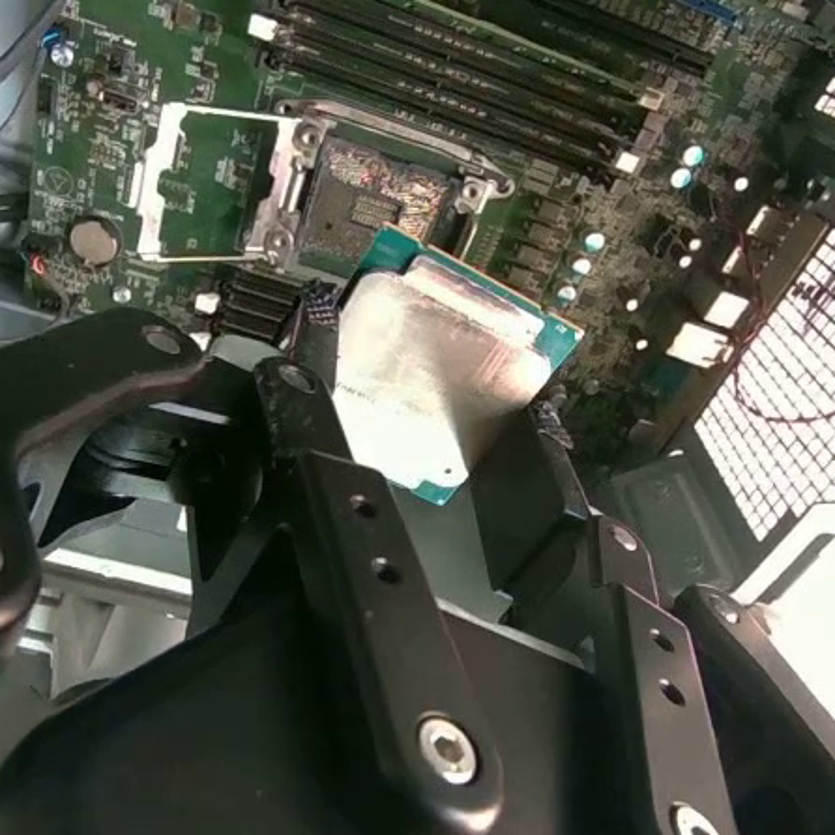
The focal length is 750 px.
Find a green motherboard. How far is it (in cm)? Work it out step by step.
Location: (568, 135)
Opposite edges: (30, 220), (746, 220)
Span in pixels = 746 - 30 = 716 px
Actual span: about 30.5 cm
Depth = focal length * actual span / span in pixels = 750 * 30.5 / 716 = 31.9 cm
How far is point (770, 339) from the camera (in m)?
0.298
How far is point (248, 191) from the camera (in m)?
0.314
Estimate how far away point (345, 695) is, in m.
0.067
